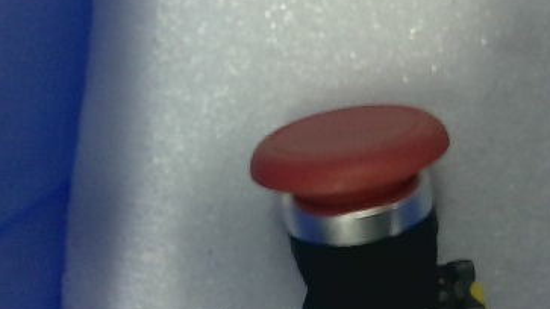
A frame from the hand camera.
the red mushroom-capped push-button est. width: 3.7 cm
